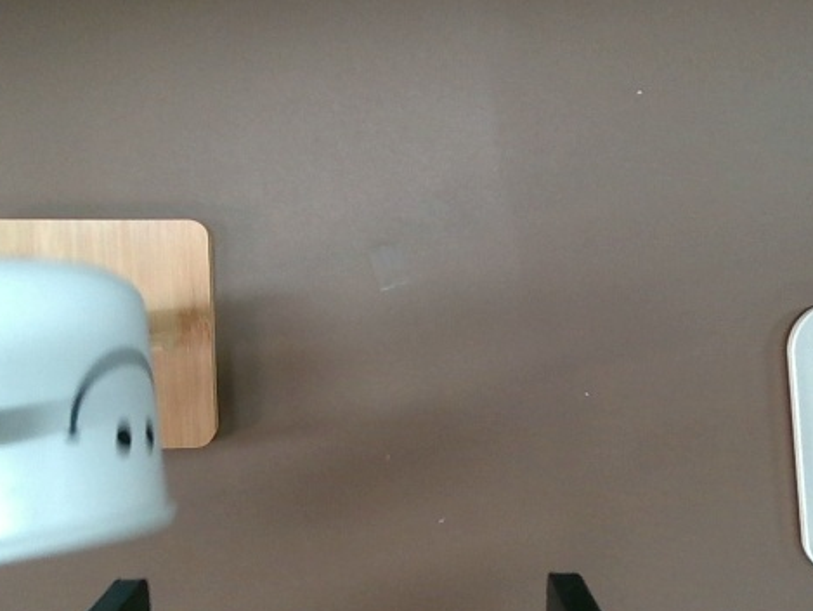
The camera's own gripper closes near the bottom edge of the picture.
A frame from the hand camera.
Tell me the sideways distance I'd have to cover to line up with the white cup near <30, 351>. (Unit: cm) left: 9.3 cm
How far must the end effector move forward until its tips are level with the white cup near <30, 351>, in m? 0.030 m
